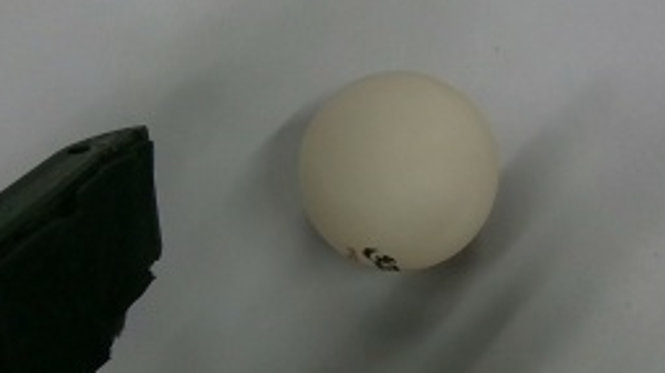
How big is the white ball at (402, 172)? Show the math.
Physical size ≈ 3.8 cm
Endpoints: (301, 172), (499, 172)
Apparent size = 499 - 301 = 198 px
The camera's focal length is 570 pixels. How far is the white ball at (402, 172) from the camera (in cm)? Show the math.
Distance from the camera = focal length × physical size / apparent size = 570 × 3.8 / 198 = 10.9 cm
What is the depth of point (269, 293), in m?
0.130
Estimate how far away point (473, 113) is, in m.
0.109
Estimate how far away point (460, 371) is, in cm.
12.6
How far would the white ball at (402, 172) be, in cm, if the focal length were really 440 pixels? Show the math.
Distance from the camera = focal length × physical size / apparent size = 440 × 3.8 / 198 = 8.4 cm
